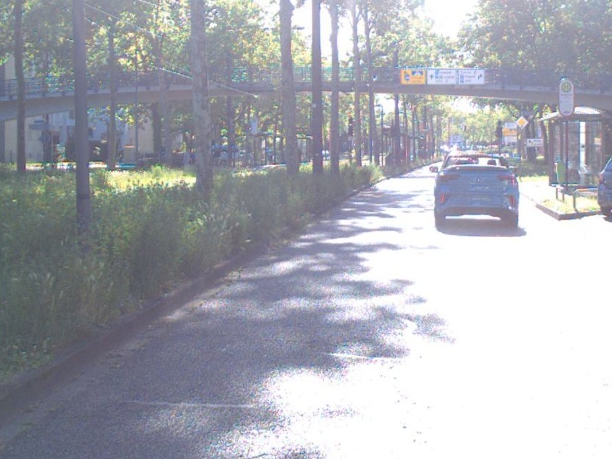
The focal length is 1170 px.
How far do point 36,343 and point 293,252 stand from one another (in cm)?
967

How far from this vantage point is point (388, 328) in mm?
10294

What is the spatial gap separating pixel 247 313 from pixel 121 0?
43549 millimetres

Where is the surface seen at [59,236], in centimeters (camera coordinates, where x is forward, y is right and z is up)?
(1137, -229, -5)

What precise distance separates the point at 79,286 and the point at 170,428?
2589mm

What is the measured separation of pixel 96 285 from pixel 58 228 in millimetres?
2876

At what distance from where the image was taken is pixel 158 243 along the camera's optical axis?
11.8 metres

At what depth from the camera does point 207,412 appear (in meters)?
7.17

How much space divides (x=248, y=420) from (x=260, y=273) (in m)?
7.95

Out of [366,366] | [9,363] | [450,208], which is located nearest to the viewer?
[9,363]

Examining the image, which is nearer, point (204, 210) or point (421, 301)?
point (421, 301)

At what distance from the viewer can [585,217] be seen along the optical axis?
2654 cm

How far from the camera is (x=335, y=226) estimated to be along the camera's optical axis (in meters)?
24.2

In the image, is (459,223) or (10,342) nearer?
(10,342)

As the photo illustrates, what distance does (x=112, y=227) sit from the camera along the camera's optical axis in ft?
40.4

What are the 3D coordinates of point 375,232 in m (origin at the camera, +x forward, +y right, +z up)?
(22.17, 1.31, -0.06)

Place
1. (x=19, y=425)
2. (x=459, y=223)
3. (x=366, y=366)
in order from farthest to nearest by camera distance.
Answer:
(x=459, y=223)
(x=366, y=366)
(x=19, y=425)

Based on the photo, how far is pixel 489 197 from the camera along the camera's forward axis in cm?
2333

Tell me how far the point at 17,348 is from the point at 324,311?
3.92 metres

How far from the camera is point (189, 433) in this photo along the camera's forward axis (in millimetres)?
6715

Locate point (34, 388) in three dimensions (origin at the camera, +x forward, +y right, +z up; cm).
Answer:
(724, -159, -89)

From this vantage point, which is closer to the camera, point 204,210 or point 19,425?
point 19,425

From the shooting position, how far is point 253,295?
12.7 metres
